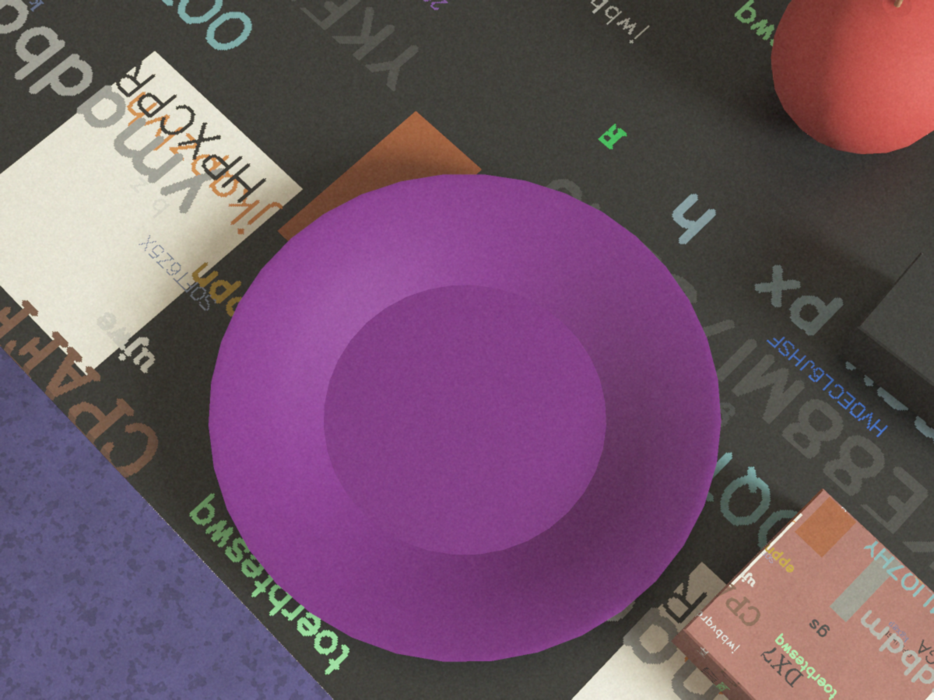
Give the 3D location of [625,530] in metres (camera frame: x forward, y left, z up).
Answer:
(0.507, -0.060, -0.068)

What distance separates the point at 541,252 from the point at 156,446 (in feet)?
0.565

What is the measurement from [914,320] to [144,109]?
33.2 centimetres

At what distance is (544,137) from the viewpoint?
0.579 m

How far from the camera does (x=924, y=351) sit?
51.3 centimetres

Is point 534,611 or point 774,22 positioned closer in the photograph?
point 534,611

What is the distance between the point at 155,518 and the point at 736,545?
84.4 cm

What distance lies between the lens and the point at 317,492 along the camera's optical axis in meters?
0.517

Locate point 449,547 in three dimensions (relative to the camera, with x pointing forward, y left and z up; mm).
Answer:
(513, 7, -75)

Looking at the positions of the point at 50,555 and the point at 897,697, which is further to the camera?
the point at 50,555

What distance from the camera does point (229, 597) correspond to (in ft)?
4.049

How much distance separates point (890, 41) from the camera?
0.514m

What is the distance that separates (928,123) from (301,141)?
0.258 metres

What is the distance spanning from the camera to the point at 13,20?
0.599 m

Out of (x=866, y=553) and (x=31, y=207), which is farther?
(x=31, y=207)

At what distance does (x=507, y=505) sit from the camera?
0.519m

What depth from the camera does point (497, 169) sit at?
574 mm

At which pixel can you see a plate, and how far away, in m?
(465,418), 0.531 m
